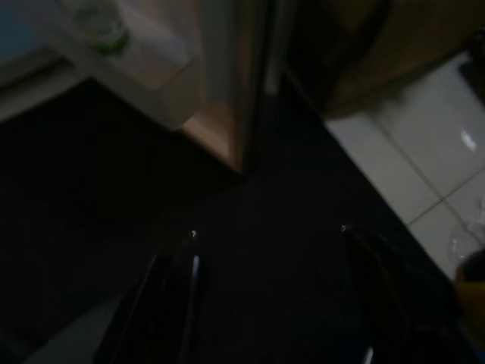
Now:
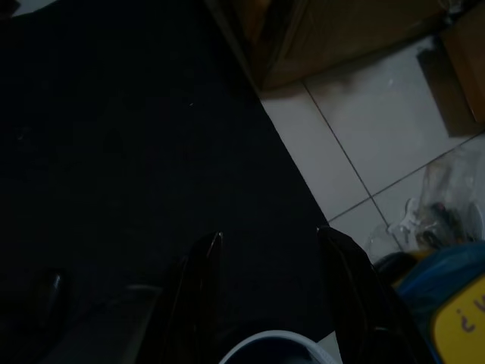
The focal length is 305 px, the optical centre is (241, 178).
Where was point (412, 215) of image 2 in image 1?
out of view
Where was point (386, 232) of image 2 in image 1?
[465, 231]
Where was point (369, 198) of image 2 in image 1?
[441, 201]
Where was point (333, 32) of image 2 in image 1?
[407, 49]
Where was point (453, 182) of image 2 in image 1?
out of view
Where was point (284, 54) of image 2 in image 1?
[362, 73]
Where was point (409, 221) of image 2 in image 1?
out of view
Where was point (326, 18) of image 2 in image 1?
[408, 35]
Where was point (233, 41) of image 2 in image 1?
[292, 72]
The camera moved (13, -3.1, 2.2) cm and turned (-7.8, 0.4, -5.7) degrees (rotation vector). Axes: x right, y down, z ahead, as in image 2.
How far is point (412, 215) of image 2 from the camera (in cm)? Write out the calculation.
Same point in image 1: out of view, so can't triangulate
Depth ≈ 50.0 cm
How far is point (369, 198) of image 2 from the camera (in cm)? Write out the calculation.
Same point in image 1: (441, 201)
Lens distortion: small
With the camera's turn undone = (441, 201) rotated by (7.8, -0.4, 5.7) degrees = (436, 179)
Parallax in x = 436 - 369 = 67 px
Pixels from centre = 436 - 241 = 195 px
Depth = (focal length · move right - pixels from centre · move ahead) / parallax = (305 · 13 - 195 · 2.2) / 67 = (3965 - 429) / 67 = 3536 / 67 = 52.8 cm
